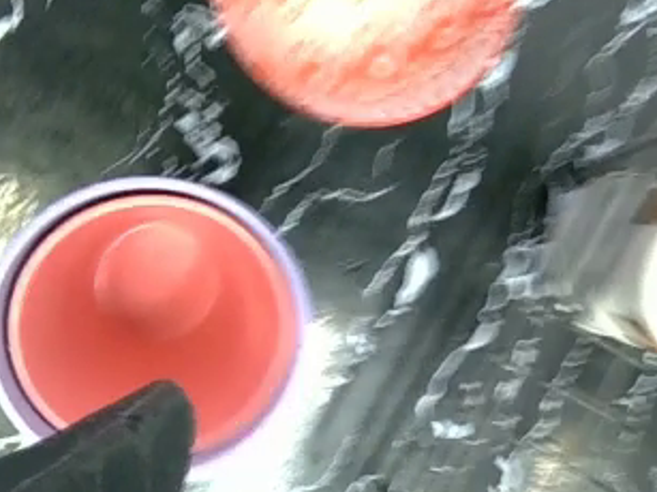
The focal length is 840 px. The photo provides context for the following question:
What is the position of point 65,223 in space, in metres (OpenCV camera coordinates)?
(-0.072, -0.006, 0.242)

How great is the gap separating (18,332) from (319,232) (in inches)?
6.23

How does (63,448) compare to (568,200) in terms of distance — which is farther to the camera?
(568,200)

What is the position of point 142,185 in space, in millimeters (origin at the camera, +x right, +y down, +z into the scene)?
(-50, -17, 240)

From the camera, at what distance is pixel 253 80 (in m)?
0.365

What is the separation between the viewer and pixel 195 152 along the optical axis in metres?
0.363

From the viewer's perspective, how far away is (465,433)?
395 millimetres

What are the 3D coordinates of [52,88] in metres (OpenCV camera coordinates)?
(-0.108, -0.062, 0.352)

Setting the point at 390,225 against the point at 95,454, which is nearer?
the point at 95,454

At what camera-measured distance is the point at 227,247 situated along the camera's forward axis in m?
0.251

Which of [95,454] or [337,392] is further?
[337,392]

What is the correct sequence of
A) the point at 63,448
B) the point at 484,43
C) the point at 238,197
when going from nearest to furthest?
the point at 63,448 < the point at 484,43 < the point at 238,197

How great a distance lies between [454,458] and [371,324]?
80mm

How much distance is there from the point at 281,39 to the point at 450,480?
8.54 inches

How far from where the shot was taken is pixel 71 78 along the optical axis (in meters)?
0.353

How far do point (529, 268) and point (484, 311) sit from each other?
0.100 ft

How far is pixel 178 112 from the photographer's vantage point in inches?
14.19

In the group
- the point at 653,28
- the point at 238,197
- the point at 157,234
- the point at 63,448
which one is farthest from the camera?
the point at 653,28

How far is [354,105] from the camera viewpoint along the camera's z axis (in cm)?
32.7

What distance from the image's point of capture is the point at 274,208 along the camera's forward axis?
14.60 inches

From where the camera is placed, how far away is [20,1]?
34.7 cm

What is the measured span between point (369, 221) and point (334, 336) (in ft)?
0.179
